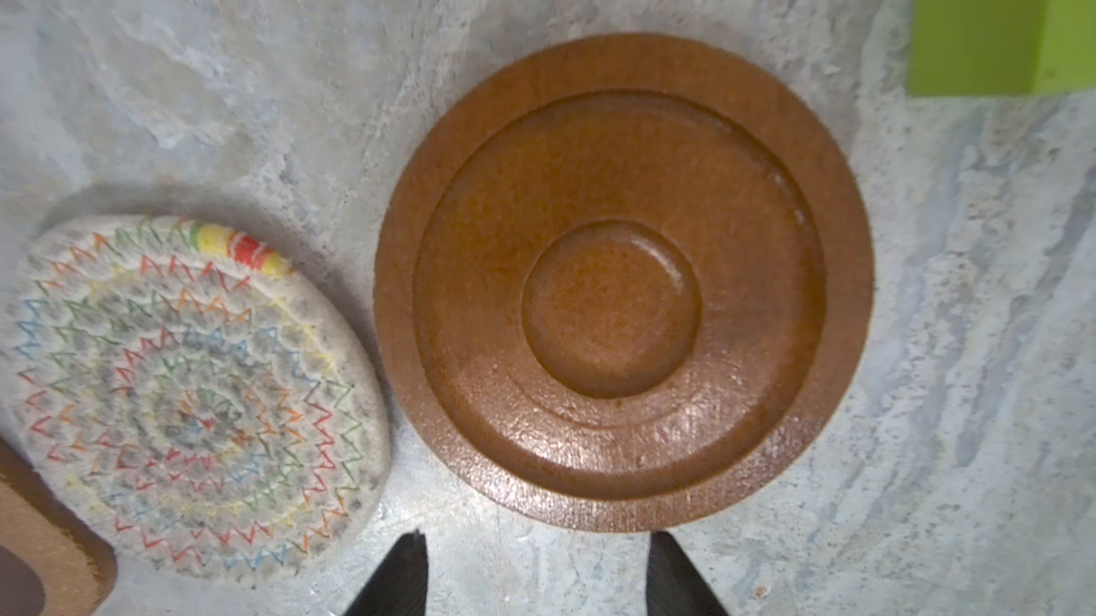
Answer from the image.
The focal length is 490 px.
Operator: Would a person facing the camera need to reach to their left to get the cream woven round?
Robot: no
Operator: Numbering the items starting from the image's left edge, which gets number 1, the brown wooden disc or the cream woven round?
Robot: the cream woven round
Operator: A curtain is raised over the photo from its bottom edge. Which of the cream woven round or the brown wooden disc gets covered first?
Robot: the cream woven round
